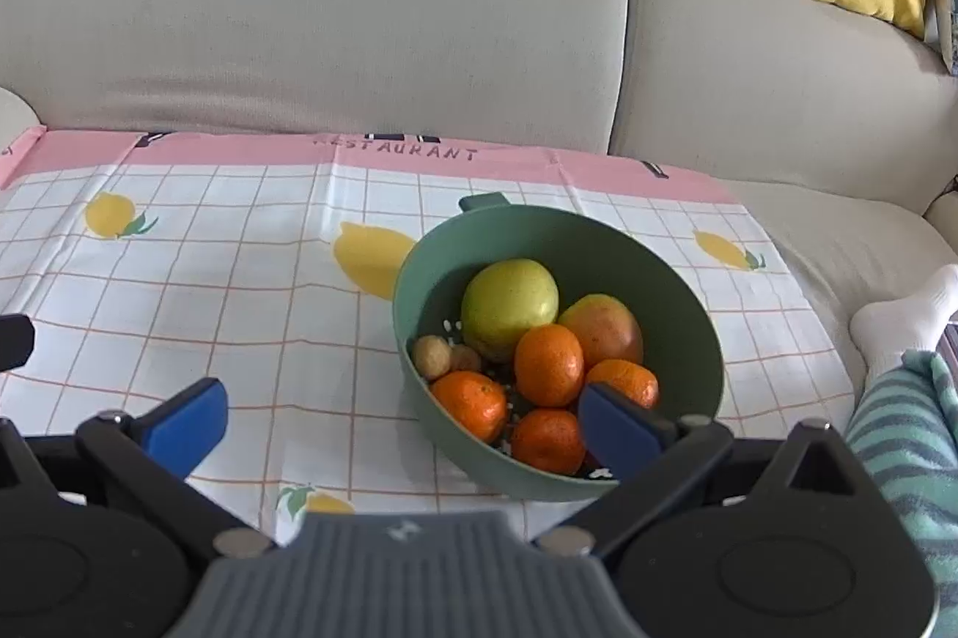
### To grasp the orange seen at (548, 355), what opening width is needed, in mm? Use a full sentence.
The estimated width of the orange seen at (548, 355) is 40 mm.

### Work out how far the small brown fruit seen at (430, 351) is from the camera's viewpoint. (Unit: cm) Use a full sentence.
The estimated depth of the small brown fruit seen at (430, 351) from the camera is 31.6 cm.

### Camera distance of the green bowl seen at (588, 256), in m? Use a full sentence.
From where the picture was taken, the green bowl seen at (588, 256) is about 0.370 m away.

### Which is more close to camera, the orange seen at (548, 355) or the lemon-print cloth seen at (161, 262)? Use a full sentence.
When the orange seen at (548, 355) and the lemon-print cloth seen at (161, 262) are compared by distance to the camera, the closer is the orange.

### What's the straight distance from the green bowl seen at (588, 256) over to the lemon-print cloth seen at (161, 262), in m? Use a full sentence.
From the green bowl seen at (588, 256) to the lemon-print cloth seen at (161, 262) it is 0.325 m.

